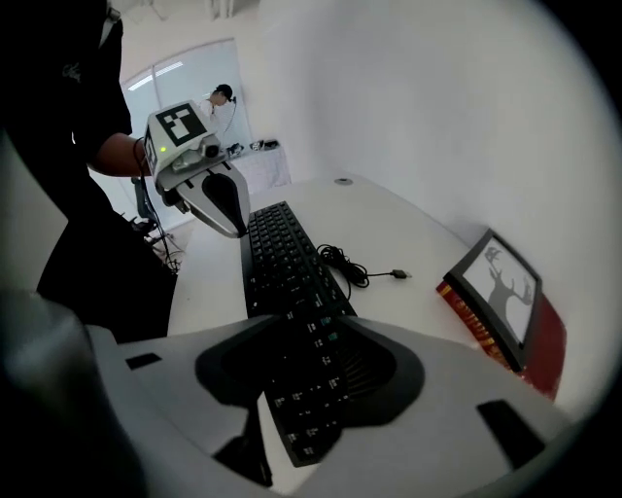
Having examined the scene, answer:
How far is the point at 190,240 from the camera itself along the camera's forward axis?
0.34 m

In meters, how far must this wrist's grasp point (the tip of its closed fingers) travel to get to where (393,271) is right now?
0.17

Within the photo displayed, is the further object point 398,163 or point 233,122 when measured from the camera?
point 233,122

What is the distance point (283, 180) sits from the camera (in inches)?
65.05

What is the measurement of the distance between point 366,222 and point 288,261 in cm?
20.5

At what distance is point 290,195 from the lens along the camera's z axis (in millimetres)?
448

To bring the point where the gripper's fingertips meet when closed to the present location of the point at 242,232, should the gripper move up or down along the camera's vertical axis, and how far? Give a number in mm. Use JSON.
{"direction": "up", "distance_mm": 71}

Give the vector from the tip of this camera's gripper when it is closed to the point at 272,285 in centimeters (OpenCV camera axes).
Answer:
(-4.8, 0.2, 9.3)

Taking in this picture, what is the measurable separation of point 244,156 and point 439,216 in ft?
5.83

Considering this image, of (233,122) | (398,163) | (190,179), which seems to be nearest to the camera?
(190,179)

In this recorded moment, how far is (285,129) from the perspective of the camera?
3.789 feet

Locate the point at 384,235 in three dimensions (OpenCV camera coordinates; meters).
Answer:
(0.151, -0.022, 0.286)

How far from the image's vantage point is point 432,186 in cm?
28.9

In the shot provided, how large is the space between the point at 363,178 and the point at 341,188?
136 millimetres

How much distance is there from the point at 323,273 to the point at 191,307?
9.08 inches

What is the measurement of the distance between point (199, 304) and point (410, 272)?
1.183 feet

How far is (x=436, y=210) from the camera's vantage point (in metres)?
0.30

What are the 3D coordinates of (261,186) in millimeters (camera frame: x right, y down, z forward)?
(-582, -705, 1604)

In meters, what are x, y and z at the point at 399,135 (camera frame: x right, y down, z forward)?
(0.243, -0.304, 0.310)

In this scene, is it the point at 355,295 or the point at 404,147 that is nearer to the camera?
the point at 355,295

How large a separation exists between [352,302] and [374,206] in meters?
0.28

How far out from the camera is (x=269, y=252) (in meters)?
0.25

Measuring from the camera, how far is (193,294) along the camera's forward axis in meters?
0.22

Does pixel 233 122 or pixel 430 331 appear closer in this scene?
pixel 430 331

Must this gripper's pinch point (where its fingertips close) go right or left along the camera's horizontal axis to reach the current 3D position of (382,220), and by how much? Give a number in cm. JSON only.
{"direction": "right", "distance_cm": 17.5}

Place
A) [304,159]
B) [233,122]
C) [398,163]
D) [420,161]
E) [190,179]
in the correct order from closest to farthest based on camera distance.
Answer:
[190,179]
[420,161]
[398,163]
[304,159]
[233,122]

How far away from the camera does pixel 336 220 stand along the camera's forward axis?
335 mm
